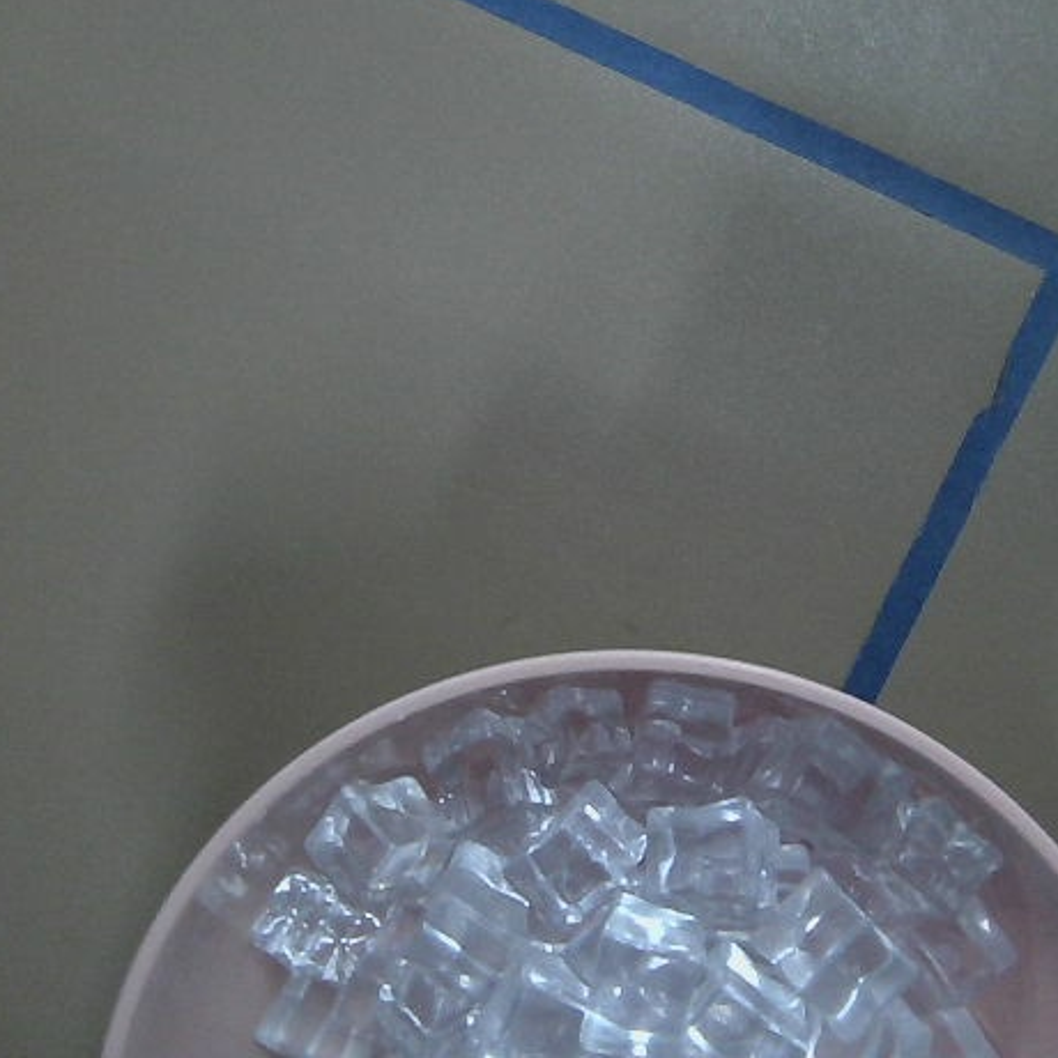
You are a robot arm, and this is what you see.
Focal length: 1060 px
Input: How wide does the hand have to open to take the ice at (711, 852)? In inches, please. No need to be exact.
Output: 1 in.
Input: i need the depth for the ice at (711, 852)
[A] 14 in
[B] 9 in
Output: B
